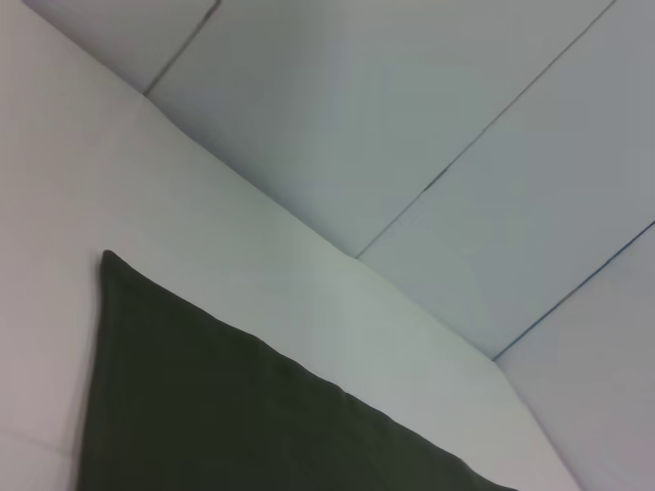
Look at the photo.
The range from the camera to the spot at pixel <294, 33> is 30.3 in.
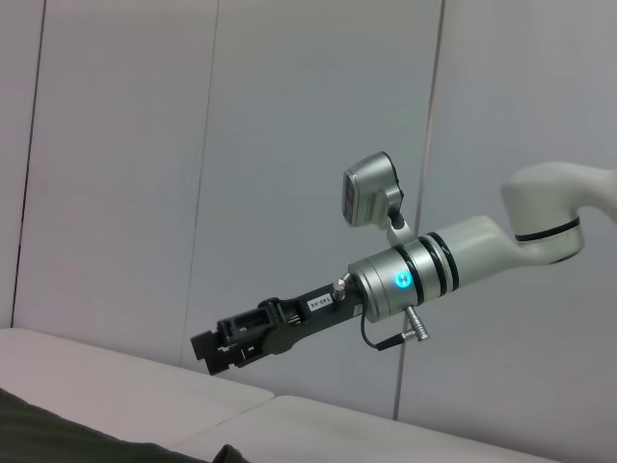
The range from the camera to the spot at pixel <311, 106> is 35.3 in.
